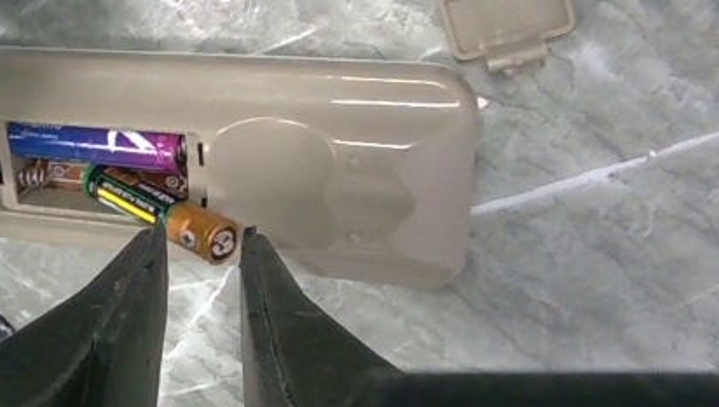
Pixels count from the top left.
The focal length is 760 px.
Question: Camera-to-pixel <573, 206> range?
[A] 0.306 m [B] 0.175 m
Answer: [B] 0.175 m

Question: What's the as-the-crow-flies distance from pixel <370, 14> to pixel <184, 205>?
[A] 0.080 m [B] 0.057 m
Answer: [B] 0.057 m

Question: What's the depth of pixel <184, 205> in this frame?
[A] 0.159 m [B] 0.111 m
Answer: [A] 0.159 m

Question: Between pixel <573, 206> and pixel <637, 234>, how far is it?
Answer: 0.015 m

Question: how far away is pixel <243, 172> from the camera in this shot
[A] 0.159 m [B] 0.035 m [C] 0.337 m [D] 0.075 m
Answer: [A] 0.159 m

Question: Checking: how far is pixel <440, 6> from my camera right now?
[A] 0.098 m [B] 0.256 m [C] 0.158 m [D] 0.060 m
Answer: [C] 0.158 m

